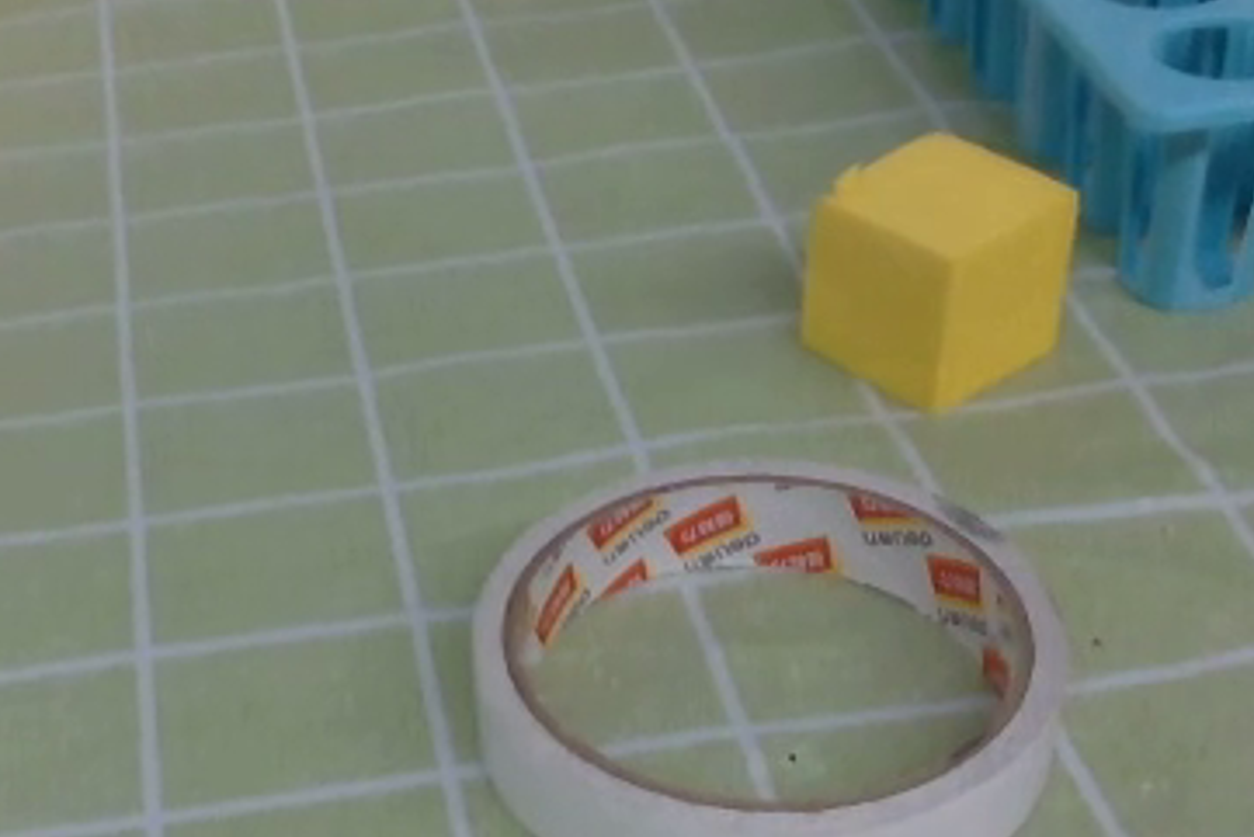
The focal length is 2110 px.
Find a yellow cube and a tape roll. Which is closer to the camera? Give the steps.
Yellow cube: at (943, 265), depth ≈ 39.0 cm
Tape roll: at (769, 692), depth ≈ 35.3 cm
Depths: 35.3 < 39.0
Answer: tape roll
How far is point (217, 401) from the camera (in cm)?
43.5
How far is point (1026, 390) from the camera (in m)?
0.415
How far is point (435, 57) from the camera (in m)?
0.552
